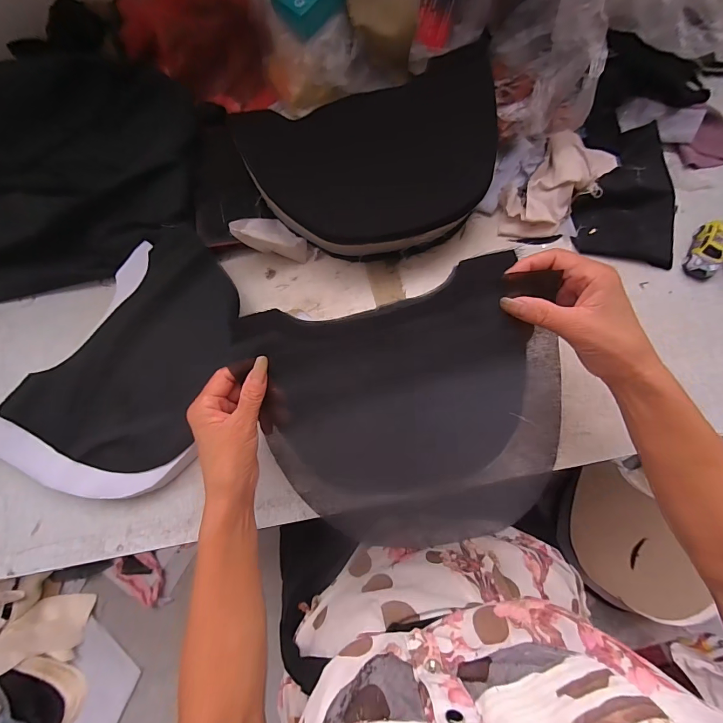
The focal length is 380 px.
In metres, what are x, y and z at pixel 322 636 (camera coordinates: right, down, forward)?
(-0.041, 0.288, 0.392)

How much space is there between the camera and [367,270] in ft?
1.46

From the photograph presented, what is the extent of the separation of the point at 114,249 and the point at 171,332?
141 mm

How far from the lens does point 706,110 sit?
434 mm

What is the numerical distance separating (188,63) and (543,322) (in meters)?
0.54

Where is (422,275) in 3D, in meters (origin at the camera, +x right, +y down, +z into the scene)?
(0.071, -0.100, 0.442)

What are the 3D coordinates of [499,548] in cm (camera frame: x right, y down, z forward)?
(15.6, 21.3, 42.6)

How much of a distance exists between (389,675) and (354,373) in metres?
0.21

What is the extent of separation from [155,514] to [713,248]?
0.66m

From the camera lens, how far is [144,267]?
0.44m

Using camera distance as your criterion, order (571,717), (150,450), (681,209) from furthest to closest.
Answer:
(681,209) → (150,450) → (571,717)

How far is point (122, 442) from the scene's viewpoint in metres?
0.39

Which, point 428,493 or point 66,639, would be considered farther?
point 66,639

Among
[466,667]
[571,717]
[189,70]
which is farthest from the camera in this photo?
[189,70]

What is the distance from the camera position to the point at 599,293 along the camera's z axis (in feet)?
0.93

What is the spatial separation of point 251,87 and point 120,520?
56.9 centimetres

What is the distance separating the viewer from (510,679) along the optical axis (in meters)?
0.23

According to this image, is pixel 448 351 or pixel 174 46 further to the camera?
pixel 174 46

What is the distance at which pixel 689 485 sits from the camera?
0.953ft

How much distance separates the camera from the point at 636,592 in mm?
625

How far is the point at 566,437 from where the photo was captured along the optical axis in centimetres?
39.0
